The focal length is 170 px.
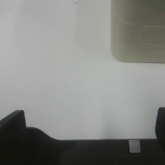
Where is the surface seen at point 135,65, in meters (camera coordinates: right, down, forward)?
(0.101, -0.033, 0.325)

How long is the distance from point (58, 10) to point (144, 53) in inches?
8.71

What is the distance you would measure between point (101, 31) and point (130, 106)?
0.17 meters

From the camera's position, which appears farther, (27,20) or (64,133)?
(27,20)

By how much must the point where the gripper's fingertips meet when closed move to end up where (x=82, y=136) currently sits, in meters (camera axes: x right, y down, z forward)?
(-0.006, 0.060, 0.161)

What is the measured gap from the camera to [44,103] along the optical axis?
12.07 inches

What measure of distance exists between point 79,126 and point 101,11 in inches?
10.14

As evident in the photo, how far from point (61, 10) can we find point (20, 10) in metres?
0.09

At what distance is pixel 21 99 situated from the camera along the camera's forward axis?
12.29 inches

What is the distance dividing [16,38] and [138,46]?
246 millimetres

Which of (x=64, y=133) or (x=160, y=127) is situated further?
(x=64, y=133)

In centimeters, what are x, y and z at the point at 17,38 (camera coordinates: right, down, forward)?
(-13.5, -9.3, 36.4)

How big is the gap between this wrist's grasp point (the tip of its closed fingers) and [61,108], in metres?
0.19

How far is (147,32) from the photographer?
23.6cm

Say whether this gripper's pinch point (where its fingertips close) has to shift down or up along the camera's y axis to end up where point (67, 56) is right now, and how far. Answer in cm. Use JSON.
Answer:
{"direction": "up", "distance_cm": 7.9}

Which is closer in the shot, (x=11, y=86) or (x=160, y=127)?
(x=160, y=127)

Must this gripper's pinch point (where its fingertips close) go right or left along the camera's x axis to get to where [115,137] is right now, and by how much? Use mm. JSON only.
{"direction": "right", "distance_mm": 48}

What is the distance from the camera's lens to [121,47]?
0.28 meters

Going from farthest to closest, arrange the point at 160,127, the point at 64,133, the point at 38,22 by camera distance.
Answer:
the point at 38,22, the point at 64,133, the point at 160,127

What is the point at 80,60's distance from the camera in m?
0.34

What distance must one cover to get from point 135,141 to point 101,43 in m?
0.20

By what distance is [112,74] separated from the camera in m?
0.32

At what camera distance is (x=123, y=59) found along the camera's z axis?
0.32 m

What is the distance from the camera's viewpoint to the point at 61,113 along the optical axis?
0.30m

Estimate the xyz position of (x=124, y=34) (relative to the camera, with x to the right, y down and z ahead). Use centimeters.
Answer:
(6.1, -7.0, 24.6)

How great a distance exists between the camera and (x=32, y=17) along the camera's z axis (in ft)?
1.26

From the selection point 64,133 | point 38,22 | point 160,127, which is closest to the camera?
point 160,127
